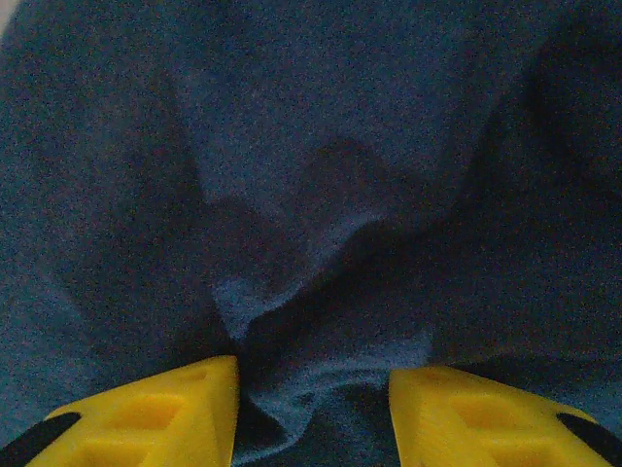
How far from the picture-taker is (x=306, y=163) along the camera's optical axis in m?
0.080

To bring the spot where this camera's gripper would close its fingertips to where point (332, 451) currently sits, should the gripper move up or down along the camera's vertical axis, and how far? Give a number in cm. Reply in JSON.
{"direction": "down", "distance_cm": 2.3}

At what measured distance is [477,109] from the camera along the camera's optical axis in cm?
7.4

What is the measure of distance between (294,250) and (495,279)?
0.134ft

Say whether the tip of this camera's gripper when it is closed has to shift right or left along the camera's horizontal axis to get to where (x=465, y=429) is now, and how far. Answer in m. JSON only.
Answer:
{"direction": "right", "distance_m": 0.023}

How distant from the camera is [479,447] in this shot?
56mm

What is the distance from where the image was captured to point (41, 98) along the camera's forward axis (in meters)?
0.086

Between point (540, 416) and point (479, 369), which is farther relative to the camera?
point (479, 369)

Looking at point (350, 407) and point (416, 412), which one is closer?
point (416, 412)

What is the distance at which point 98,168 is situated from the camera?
0.086m

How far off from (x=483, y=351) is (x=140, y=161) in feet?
0.267

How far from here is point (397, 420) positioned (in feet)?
0.283

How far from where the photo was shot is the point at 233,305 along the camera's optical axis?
87 mm

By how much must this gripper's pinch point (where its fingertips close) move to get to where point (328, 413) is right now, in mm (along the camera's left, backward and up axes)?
(-3, -2, -11)

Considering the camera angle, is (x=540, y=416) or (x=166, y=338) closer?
(x=540, y=416)

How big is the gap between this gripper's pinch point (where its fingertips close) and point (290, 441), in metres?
0.019

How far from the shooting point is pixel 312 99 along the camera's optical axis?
0.252 feet

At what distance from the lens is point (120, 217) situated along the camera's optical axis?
0.088 metres

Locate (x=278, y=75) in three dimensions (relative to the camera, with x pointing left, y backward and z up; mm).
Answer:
(7, -77, 31)

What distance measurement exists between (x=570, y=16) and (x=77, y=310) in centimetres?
12.3

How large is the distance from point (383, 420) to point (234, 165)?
0.237 ft

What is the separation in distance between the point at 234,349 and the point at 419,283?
0.150 ft

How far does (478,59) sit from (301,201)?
0.044 metres

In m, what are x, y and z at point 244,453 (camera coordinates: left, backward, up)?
(0.018, -0.095, -0.056)

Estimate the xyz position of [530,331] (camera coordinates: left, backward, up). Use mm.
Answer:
(-40, -70, -19)
